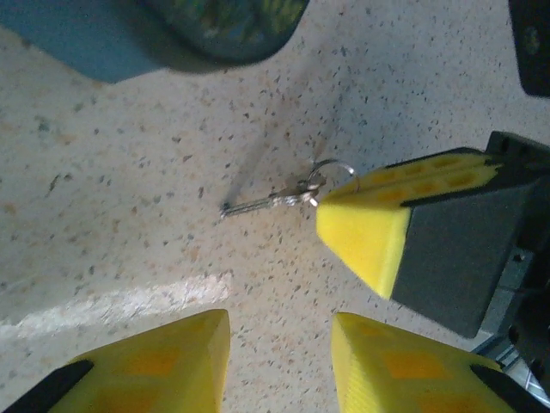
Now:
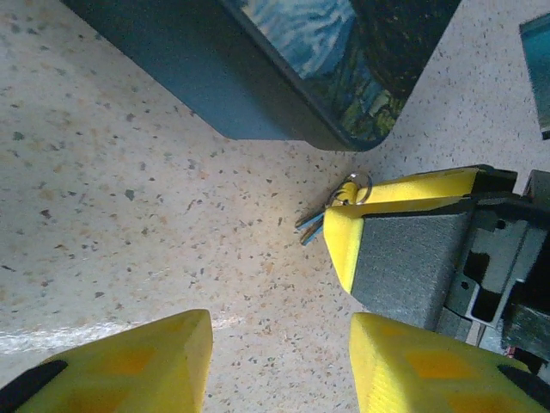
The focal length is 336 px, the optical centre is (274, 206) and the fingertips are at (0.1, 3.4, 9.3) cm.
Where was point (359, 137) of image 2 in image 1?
[228, 34]
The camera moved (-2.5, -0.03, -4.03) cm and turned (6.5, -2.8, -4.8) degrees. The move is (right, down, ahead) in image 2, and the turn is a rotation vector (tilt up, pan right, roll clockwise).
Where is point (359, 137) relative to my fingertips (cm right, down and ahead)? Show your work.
Match in image 1: (228, 34)
Lens distortion: small
Corrected for the turn = (228, 34) rotated by (-6.5, 2.8, 4.8) degrees = (259, 78)
Disparity in x = 259 − 359 = -100 px
Pixels from centre = 259 − 274 = -15 px
Depth = (focal length × move right − pixels from centre × move ahead) / disparity = (336 × (-2.5) − (-15) × (-4.03)) / (-100) = (-840 − 60.45) / (-100) = -900.45 / (-100) = 9.0 cm
Right of the camera = (x − centre x) × depth / focal length = (359 − 274) × 9.0 / 336 = 2.3 cm
Down from the camera = (y − centre y) × depth / focal length = (137 − 206) × 9.0 / 336 = -1.8 cm
Offset = (right, down, depth) − fingertips = (2.3, -1.8, 9.0) − (0.1, 3.4, 9.3) = (2.2, -5.2, -0.3) cm
Between the fingers? no
